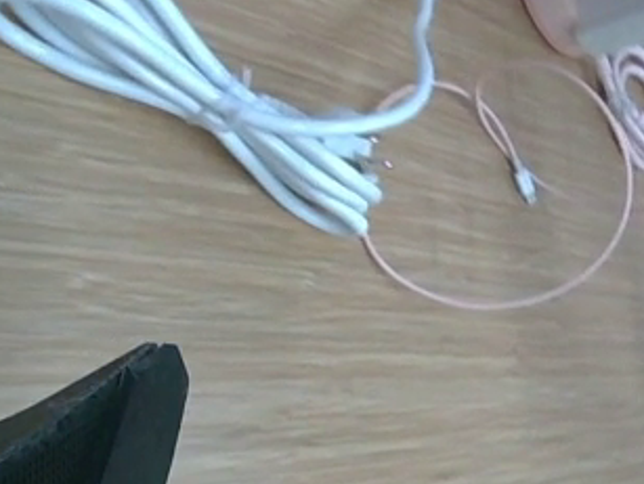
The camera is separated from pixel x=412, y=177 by 16.8 inches.
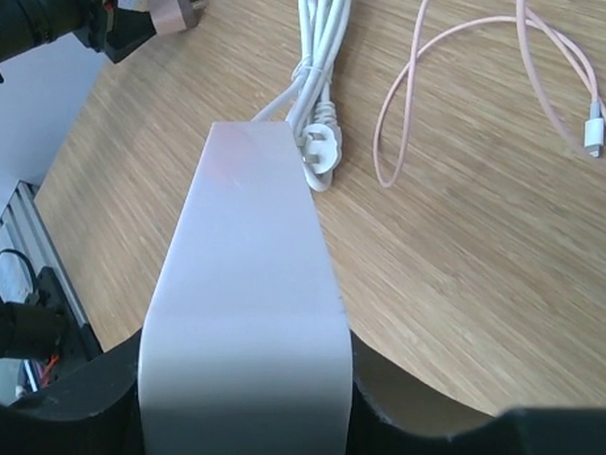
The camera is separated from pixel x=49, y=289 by 23.8 inches.
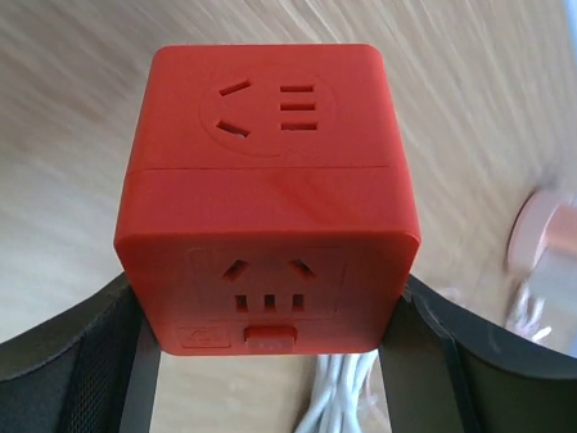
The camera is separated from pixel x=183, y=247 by 3.7 inches.
